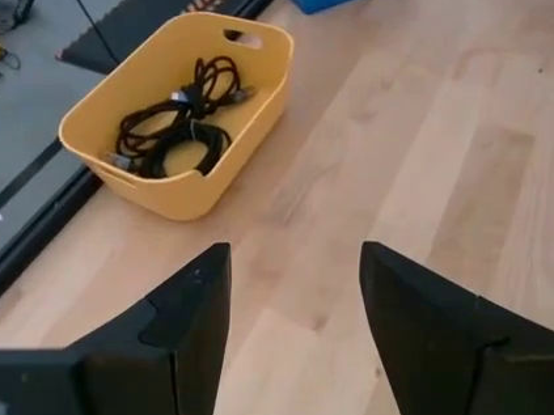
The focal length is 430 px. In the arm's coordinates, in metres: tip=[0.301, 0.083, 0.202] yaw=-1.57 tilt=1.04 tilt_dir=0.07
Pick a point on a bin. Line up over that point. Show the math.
Bin: at (177, 191)
Going straight down, the gripper lands: below the picture
Gap right in the picture ≈ -0.090 m
Gap up in the picture ≈ 0.154 m
Picture right, in the arm's axes = (cos(yaw), sin(yaw)) = (cos(-1.57), sin(-1.57)) = (0.001, -1.000)
Picture up, in the arm's axes = (-sin(yaw), cos(yaw)) = (1.000, 0.001)
Move = gap right × picture right + gap up × picture up = -0.090 × (0.001, -1.000) + 0.154 × (1.000, 0.001) = (0.154, 0.090) m
Target = tip + move = (0.301, 0.083) + (0.154, 0.090) = (0.455, 0.173) m
Length of the move = √(0.154² + 0.090²) = 0.178 m
Already lined up (within 0.02 m)? 0.178 ≥ 0.02, so no
